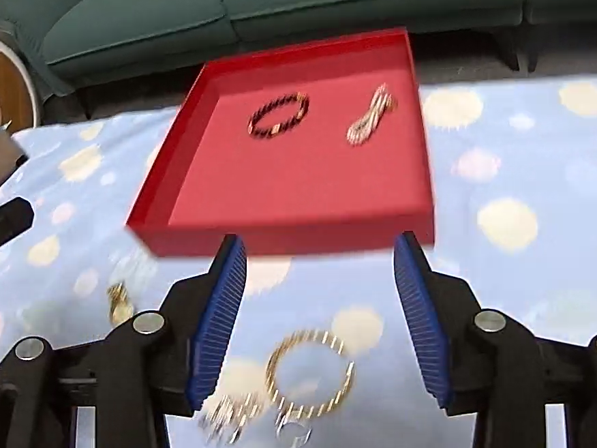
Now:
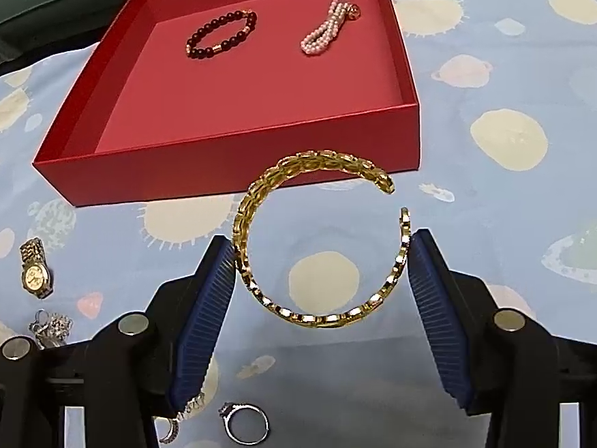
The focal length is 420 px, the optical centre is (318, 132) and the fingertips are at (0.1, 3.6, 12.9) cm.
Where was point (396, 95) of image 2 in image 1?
[421, 185]
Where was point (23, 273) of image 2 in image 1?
[111, 309]
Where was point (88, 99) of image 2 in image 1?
[165, 169]
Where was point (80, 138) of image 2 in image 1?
[160, 203]
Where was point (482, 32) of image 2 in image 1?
[497, 127]
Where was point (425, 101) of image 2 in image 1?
[441, 197]
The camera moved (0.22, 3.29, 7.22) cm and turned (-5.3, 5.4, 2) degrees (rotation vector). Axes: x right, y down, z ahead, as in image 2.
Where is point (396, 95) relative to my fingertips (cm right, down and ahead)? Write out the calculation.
Same point in image 1: (421, 185)
Lens distortion: small
With the camera's turn undone = (421, 185) rotated by (5.3, -5.4, -2) degrees = (380, 142)
Parallax in y = 142 − 95 = 47 px
Pixels from centre = 142 − 132 = 10 px
Depth = (focal length × move down − pixels from centre × move ahead) / parallax = (420 × 3.29 − 10 × 7.22) / 47 = (1381.8 − 72.2) / 47 = 1309.6 / 47 = 27.9 cm
Right of the camera = (x − centre x) × depth / focal length = (396 − 318) × 27.9 / 420 = 5.2 cm
Down from the camera = (y − centre y) × depth / focal length = (95 − 132) × 27.9 / 420 = -2.5 cm
Offset = (right, down, depth) − fingertips = (5.2, -2.5, 27.9) − (0.1, 3.6, 12.9) = (5.1, -6.1, 15.0) cm
Between the fingers? no
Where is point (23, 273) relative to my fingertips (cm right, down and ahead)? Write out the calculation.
Same point in image 1: (111, 309)
Lens distortion: too large to triangulate
Depth by eye ≈ 21.8 cm
Right of the camera ≈ -19.7 cm
Down from the camera ≈ 9.4 cm
Offset = (right, down, depth) − fingertips = (-19.7, 9.4, 21.8) − (0.1, 3.6, 12.9) = (-19.8, 5.8, 8.9) cm
Between the fingers? no
